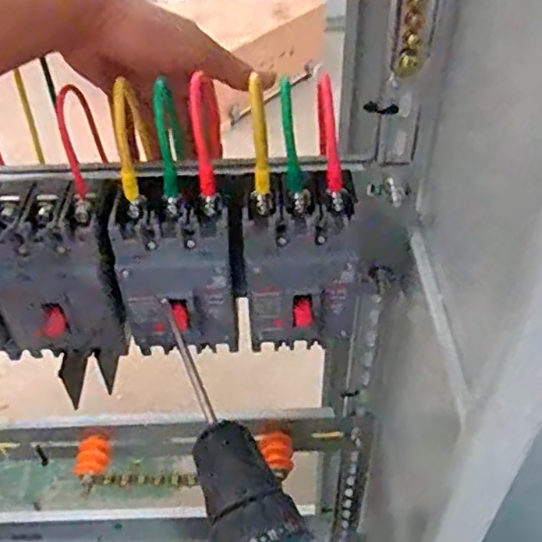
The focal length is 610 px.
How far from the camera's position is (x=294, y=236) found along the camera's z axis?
397 millimetres

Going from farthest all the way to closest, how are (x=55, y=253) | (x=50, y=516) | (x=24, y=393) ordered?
(x=50, y=516) → (x=24, y=393) → (x=55, y=253)

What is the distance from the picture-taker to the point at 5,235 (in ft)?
1.277

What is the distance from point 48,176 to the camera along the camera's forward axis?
42.3cm

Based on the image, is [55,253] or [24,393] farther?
[24,393]

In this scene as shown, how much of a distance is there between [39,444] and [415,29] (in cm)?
55.7

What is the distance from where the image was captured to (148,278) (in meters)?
0.398

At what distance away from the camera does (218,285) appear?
16.07 inches

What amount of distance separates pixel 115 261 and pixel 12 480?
107.2 centimetres

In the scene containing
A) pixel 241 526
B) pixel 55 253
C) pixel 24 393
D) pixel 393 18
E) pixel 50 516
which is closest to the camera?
pixel 241 526

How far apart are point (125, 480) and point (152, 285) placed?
31.7 cm

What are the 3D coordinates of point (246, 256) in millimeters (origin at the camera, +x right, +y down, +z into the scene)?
(-16, -9, 396)

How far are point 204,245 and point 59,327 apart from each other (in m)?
0.117

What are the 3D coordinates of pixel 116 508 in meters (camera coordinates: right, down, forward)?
(-0.297, 0.454, 1.198)

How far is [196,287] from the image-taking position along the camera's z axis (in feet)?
1.330

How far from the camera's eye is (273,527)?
0.982ft

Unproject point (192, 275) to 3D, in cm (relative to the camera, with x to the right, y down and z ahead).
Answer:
(-5.1, 0.3, 40.0)

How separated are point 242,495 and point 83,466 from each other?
15.12 inches

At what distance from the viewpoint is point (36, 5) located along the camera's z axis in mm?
309

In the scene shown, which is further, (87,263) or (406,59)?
(87,263)

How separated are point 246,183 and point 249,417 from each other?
323 mm

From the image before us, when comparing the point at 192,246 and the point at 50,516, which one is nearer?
the point at 192,246

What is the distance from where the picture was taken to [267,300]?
412mm
